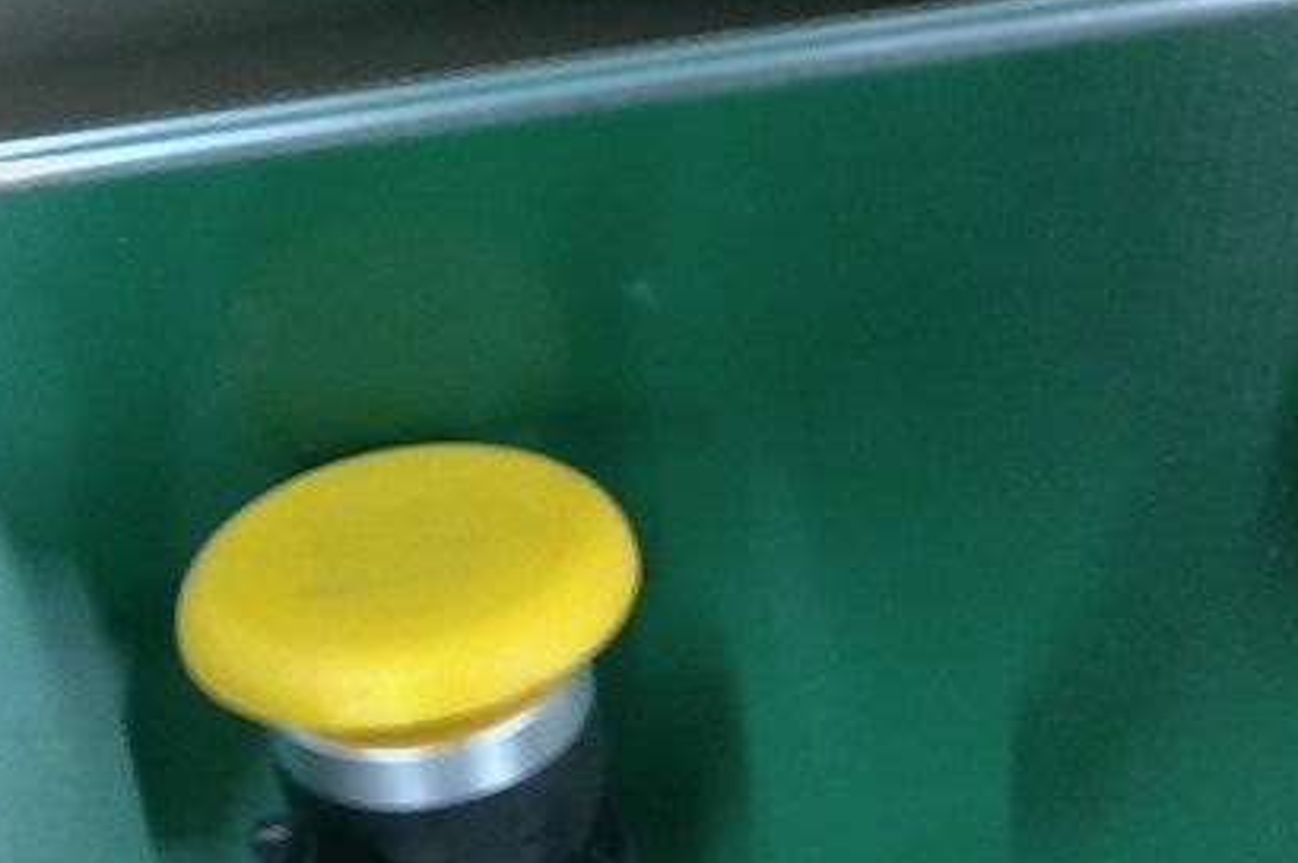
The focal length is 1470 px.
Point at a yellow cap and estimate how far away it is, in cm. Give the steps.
Pixel: (407, 591)
Opposite edges: (182, 593), (633, 593)
Apparent size = 633 - 182 = 451 px
Real size: about 4.0 cm
Depth = focal length * real size / apparent size = 1470 * 4.0 / 451 = 13.0 cm
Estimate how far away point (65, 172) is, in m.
0.132
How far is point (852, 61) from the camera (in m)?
0.131
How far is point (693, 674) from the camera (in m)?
0.151
